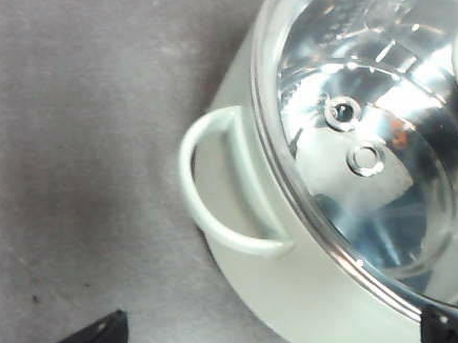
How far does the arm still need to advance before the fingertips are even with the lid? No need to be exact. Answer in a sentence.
Ignoring sideways offset, the lid is ahead of the fingertips along the approach axis by 252 mm.
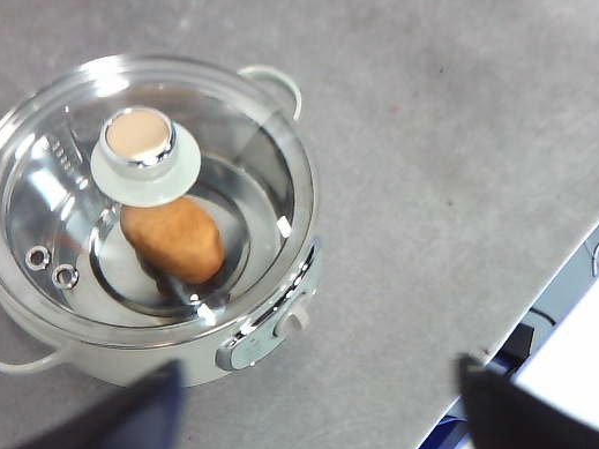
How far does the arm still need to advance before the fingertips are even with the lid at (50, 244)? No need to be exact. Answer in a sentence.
Ignoring sideways offset, the lid at (50, 244) is ahead of the fingertips along the approach axis by 274 mm.
